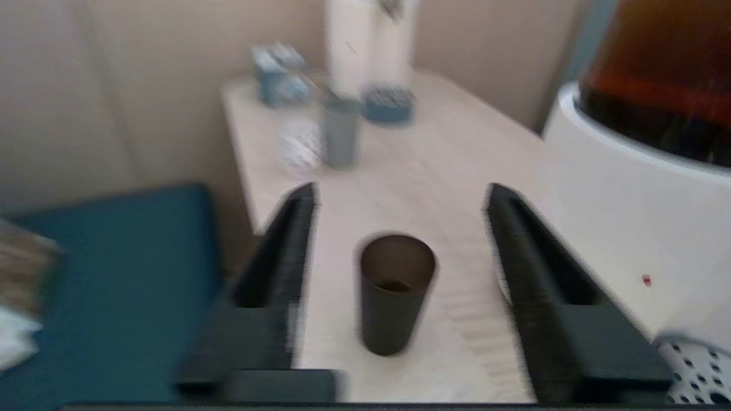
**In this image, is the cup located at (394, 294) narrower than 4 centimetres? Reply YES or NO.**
NO

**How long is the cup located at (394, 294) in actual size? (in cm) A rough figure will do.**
12 centimetres

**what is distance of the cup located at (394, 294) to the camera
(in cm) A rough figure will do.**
32 centimetres

